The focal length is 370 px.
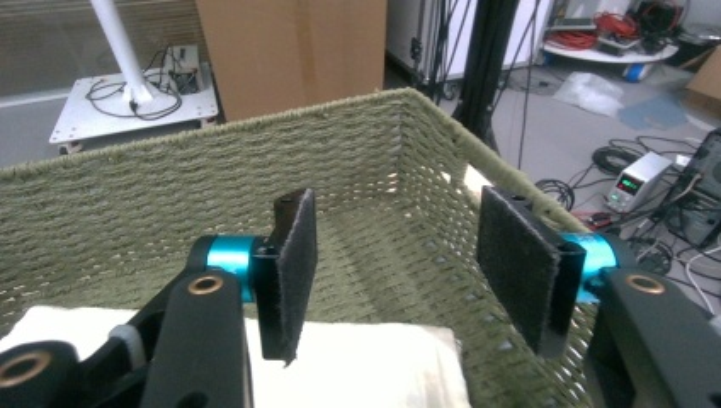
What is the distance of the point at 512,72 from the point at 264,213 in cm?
233.6

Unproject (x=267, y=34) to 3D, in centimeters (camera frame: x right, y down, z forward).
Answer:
(-38.3, -70.1, 152.8)

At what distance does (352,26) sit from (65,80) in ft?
5.110

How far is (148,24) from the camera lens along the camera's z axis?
1.961 m

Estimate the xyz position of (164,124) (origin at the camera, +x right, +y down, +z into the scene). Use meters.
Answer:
(-0.853, -0.342, 1.602)

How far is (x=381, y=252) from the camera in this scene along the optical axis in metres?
0.329

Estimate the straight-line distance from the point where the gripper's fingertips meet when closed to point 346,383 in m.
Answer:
0.155

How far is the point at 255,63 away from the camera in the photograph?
5.216ft

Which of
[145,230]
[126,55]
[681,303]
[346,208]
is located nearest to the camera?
[681,303]

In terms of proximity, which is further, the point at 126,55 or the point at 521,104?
the point at 521,104

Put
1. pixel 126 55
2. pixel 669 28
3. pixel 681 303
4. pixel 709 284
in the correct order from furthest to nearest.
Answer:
pixel 669 28 → pixel 126 55 → pixel 709 284 → pixel 681 303

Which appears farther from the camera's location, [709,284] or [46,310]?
[709,284]

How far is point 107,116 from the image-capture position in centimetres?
161.3

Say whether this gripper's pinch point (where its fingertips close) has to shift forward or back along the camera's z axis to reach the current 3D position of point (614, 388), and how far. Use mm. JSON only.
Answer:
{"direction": "back", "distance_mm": 46}

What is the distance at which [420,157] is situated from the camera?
12.96 inches

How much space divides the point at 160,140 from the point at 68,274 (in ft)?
0.469

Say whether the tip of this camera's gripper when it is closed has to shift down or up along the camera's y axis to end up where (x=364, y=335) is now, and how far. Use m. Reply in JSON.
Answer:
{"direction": "down", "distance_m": 0.083}

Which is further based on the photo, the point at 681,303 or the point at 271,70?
the point at 271,70

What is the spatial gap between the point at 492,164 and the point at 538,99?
6.794 ft

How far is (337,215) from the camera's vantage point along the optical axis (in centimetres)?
36.6

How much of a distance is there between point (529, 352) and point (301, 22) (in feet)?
5.174

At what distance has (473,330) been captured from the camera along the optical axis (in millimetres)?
272

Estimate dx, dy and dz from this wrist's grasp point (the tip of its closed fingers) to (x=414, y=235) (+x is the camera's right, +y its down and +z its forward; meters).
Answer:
(0.041, 0.023, 0.231)

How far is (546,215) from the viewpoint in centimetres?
20.9

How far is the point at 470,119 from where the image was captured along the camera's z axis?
1.217m

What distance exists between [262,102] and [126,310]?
1555 mm

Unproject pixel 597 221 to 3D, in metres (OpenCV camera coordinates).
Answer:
(0.819, 0.063, 1.266)
